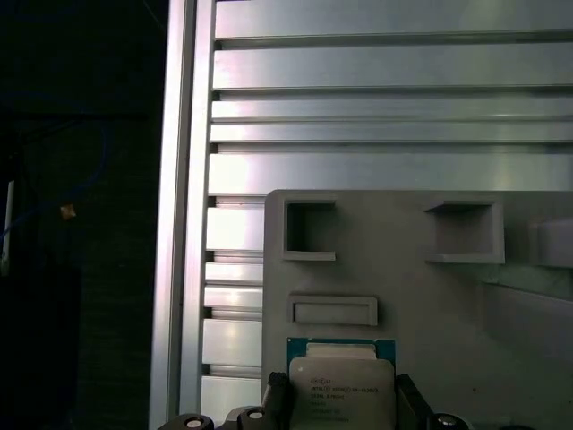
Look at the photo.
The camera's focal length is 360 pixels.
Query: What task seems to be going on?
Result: A gripper seems to be picking up or placing a processor chip.
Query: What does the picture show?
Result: A processor chip held in dark gripper fingers over a grey fixture on a ribbed metal surface.
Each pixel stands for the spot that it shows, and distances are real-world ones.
Query: The spot at 120,279 and the spot at 97,359: distance?
Result: 25.6 centimetres.
Query: Do you think the cpu at 340,384 or the grey fixture plate at 403,287 is closer to the camera?
Result: The cpu.
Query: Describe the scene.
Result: A gripper at the bottom edge holds a computer processor with a metal lid and a green-blue board. Behind it is a grey moulded fixture with raised, recessed holders, resting on a silvery ribbed metal surface. The area to the left is very dark, with a small orange-brown piece visible in it.
Query: What is the distance between the camera and the spot at 97,359?
Result: 108.3 centimetres.
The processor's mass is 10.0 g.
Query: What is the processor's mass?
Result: 10.0 g
